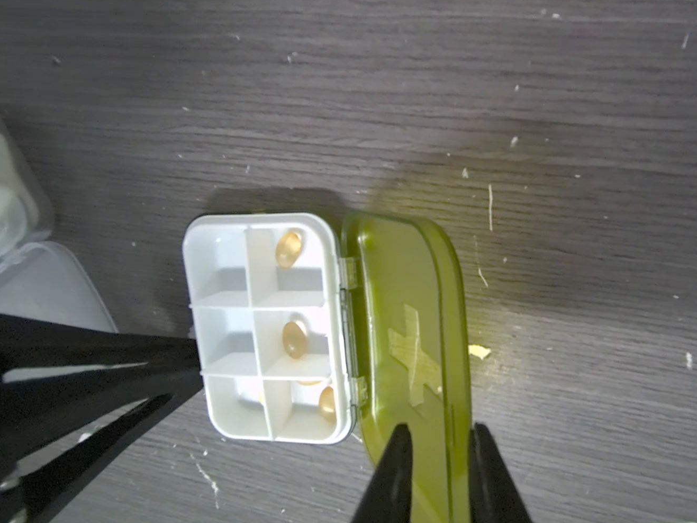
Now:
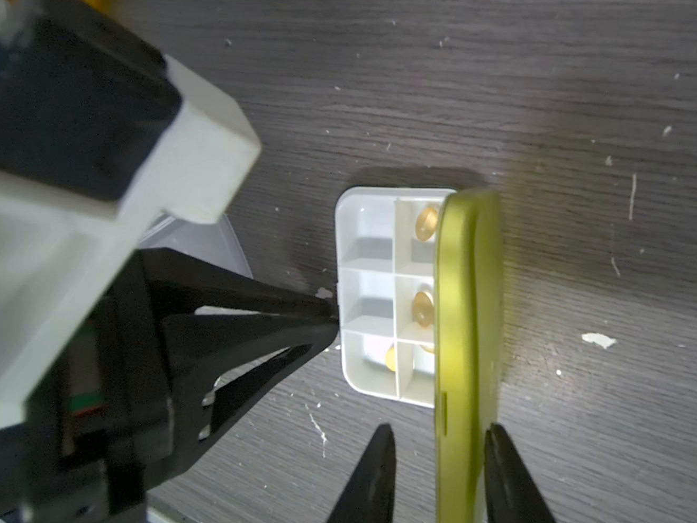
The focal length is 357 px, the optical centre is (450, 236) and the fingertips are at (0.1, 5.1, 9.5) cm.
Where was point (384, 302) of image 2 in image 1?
[256, 336]
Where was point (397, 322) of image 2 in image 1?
[261, 360]
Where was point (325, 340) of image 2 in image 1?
[190, 385]
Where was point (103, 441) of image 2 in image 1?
out of view
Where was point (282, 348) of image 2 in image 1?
[131, 403]
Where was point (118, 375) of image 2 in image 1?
out of view
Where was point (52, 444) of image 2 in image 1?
out of view
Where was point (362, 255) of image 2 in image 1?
[224, 288]
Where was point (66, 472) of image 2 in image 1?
out of view
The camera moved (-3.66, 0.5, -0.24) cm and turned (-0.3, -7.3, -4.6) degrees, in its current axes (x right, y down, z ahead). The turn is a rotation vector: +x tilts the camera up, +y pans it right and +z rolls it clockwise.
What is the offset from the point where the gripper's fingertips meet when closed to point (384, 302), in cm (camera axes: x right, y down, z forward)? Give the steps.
In image 1: (256, 336)
Lens distortion: small
Without the rotation = (256, 336) rotated by (0.3, 7.3, 4.6) degrees = (305, 315)
Disparity in x = 305 - 384 = -79 px
Pixels from centre = 305 - 450 = -145 px
Depth = (focal length * move right - pixels from centre * move ahead) / disparity = (357 * (-3.66) - (-145) * (-0.24)) / (-79) = (-1306.62 - 34.8) / (-79) = -1341.42 / (-79) = 17.0 cm
Right of the camera ≈ -3.1 cm
Down from the camera ≈ 2.9 cm
Offset = (right, down, depth) - fingertips = (-3.1, 2.9, 17.0) - (0.1, 5.1, 9.5) = (-3.2, -2.2, 7.5) cm
Between the fingers? no
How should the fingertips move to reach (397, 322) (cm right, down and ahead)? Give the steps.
In image 1: (261, 360)
Lens distortion: small
Without the rotation = (261, 360) rotated by (0.3, 7.3, 4.6) degrees = (308, 338)
Disparity in x = 308 - 397 = -89 px
Pixels from centre = 308 - 450 = -142 px
Depth = (focal length * move right - pixels from centre * move ahead) / disparity = (357 * (-3.66) - (-142) * (-0.24)) / (-89) = (-1306.62 - 34.08) / (-89) = -1340.7 / (-89) = 15.1 cm
Right of the camera ≈ -2.2 cm
Down from the camera ≈ 3.4 cm
Offset = (right, down, depth) - fingertips = (-2.2, 3.4, 15.1) - (0.1, 5.1, 9.5) = (-2.3, -1.7, 5.6) cm
Between the fingers? no
